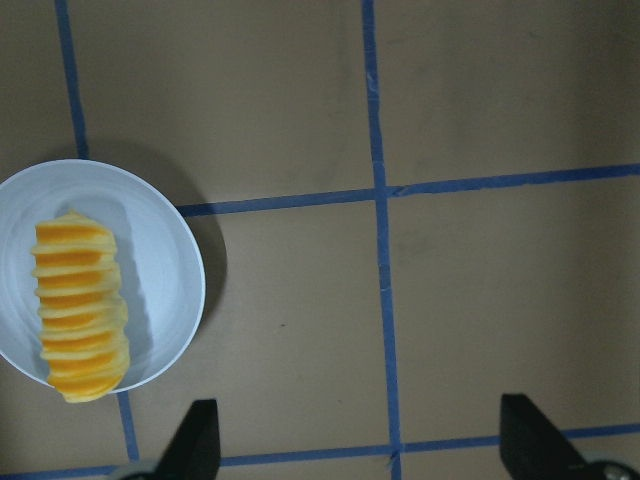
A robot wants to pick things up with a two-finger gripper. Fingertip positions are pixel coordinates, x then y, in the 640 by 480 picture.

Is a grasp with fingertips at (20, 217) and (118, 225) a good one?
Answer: No

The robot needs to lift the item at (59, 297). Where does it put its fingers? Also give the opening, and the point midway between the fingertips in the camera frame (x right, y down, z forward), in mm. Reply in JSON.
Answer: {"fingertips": [[31, 285], [130, 280]], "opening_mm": 85, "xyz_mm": [-200, 35, 386]}

